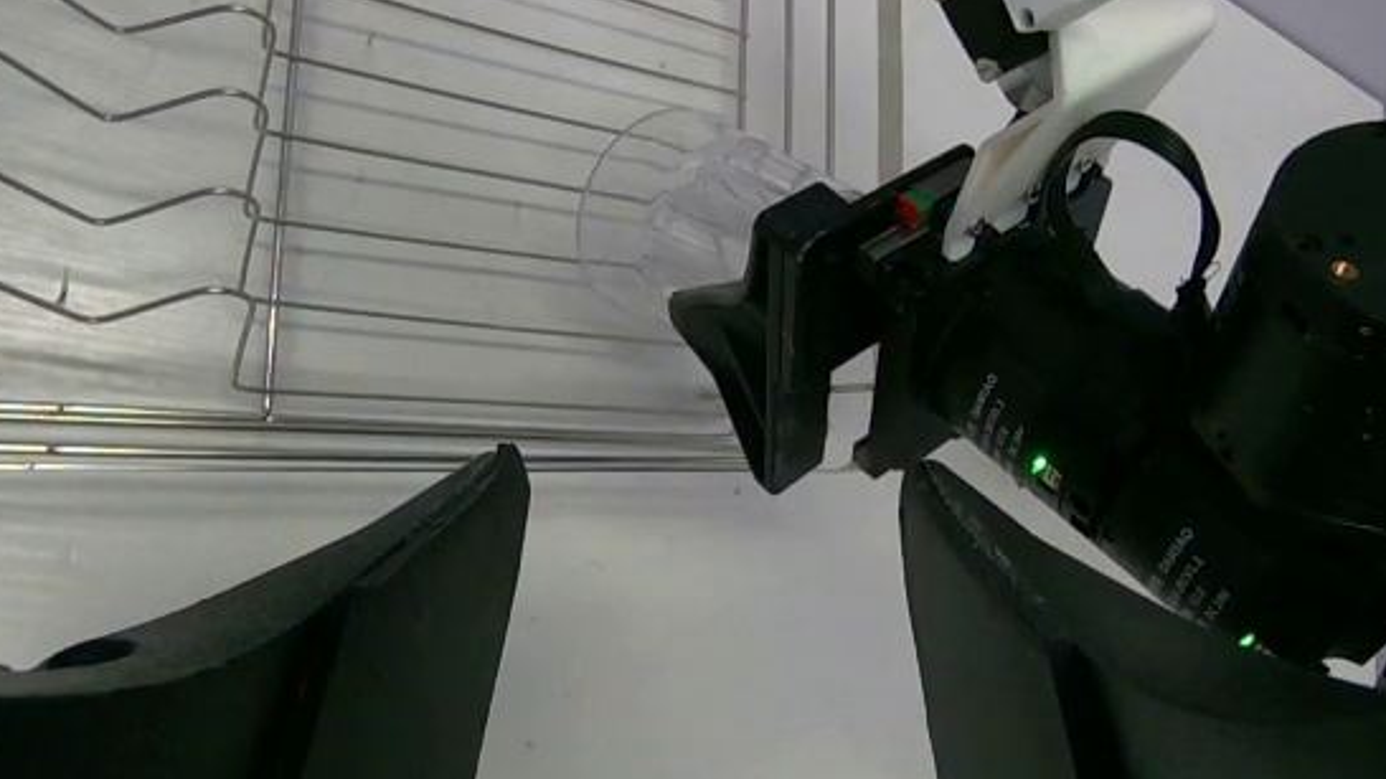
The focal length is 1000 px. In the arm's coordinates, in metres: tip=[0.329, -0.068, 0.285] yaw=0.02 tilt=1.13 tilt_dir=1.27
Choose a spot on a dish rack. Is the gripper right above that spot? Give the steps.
Dish rack: at (310, 16)
Spot straight below the gripper: (339, 491)
Gap right in the image ~ -0.024 m
Gap up in the image ~ 0.183 m
Image right, in the arm's axes = (cos(yaw), sin(yaw)) = (cos(0.02), sin(0.02)) = (1.000, 0.020)
Image up, in the arm's axes = (-sin(yaw), cos(yaw)) = (-0.020, 1.000)
Move = gap right * image right + gap up * image up = -0.024 * (1.000, 0.020) + 0.183 * (-0.020, 1.000) = (-0.028, 0.183) m
Goal = tip + move = (0.329, -0.068) + (-0.028, 0.183) = (0.301, 0.115) m
Length of the move = sqrt((-0.028)**2 + 0.183**2) = 0.185 m
Lined up (within 0.02 m)? 0.185 >= 0.02, so no
